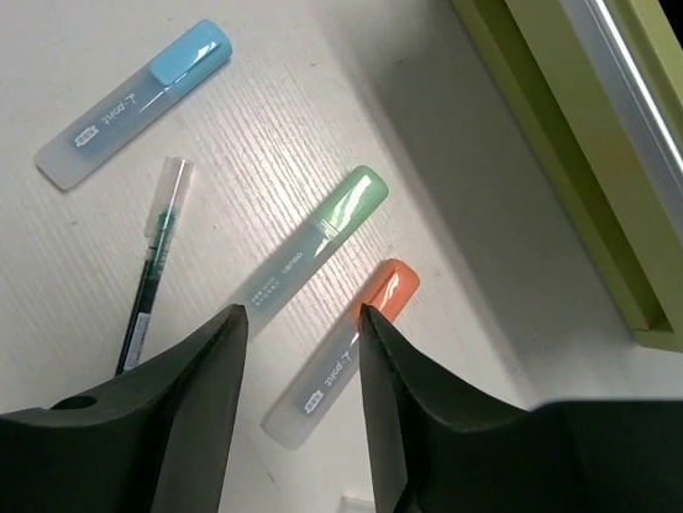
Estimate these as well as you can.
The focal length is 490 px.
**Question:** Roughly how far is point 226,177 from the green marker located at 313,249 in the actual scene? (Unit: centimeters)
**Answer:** about 6.2 cm

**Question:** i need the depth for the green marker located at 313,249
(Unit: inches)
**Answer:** about 10.1 in

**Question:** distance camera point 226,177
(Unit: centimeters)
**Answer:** about 26.4 cm

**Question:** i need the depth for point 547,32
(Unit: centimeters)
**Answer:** about 20.0 cm

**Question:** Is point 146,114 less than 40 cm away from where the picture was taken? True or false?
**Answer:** true

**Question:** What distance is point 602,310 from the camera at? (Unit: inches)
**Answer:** about 12.4 in

